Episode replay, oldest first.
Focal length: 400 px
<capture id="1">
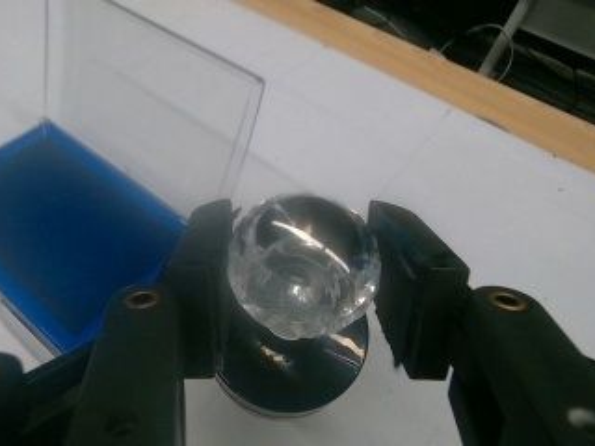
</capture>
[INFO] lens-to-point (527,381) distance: 0.056 m
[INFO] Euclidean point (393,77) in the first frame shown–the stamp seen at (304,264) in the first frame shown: 0.329 m
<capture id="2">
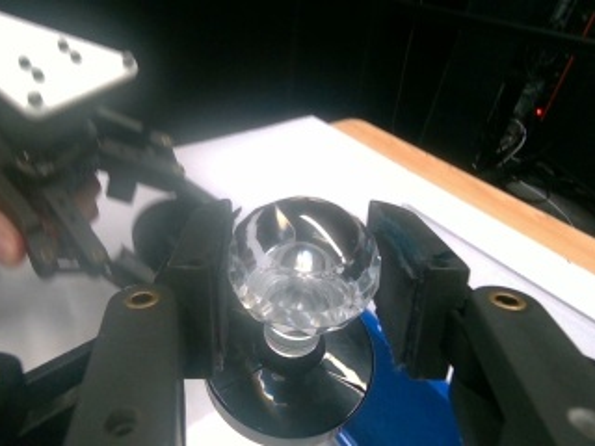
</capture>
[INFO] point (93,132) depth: 0.217 m
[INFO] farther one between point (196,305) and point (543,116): point (543,116)
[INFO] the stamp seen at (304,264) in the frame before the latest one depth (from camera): 0.086 m
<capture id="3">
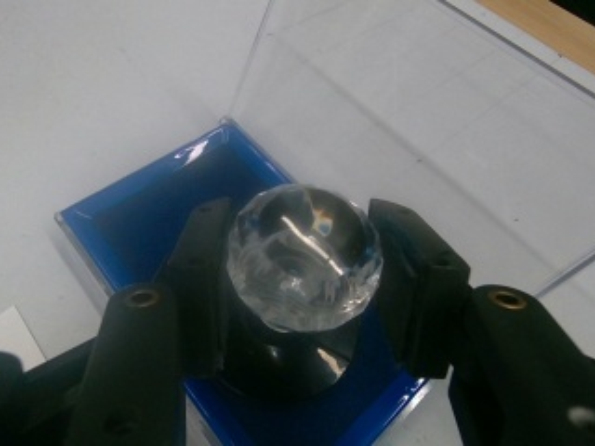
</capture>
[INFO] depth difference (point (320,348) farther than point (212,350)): 0.031 m
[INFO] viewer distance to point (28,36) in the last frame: 0.216 m
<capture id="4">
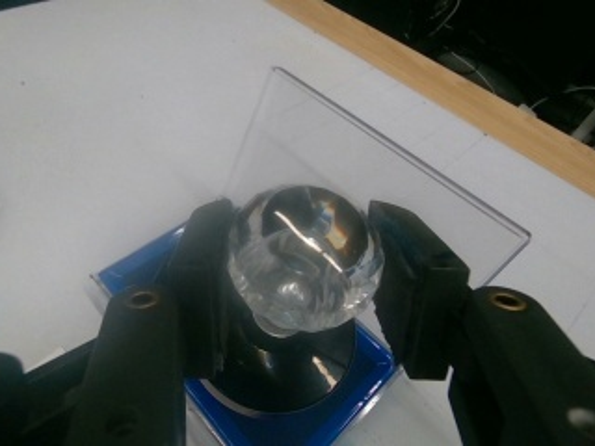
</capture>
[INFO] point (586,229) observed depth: 0.292 m
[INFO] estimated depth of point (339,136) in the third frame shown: 0.212 m
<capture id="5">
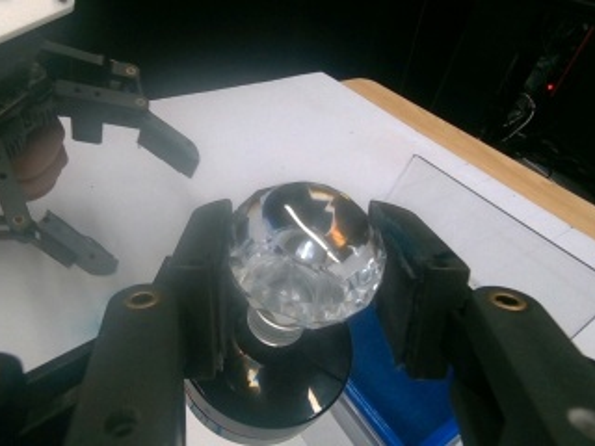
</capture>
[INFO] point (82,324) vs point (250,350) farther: point (82,324)
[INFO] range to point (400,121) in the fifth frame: 0.533 m
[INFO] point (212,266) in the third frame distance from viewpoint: 0.078 m
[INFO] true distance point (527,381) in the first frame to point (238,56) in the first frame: 0.327 m
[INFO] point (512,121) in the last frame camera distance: 1.757 m
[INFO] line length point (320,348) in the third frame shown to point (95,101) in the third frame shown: 0.171 m
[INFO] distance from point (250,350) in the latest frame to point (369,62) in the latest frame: 1.570 m
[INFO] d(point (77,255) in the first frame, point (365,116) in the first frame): 0.217 m
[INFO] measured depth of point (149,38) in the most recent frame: 0.813 m
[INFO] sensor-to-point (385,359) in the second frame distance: 0.275 m
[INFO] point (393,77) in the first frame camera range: 0.371 m
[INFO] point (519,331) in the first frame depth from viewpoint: 0.066 m
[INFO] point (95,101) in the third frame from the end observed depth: 0.199 m
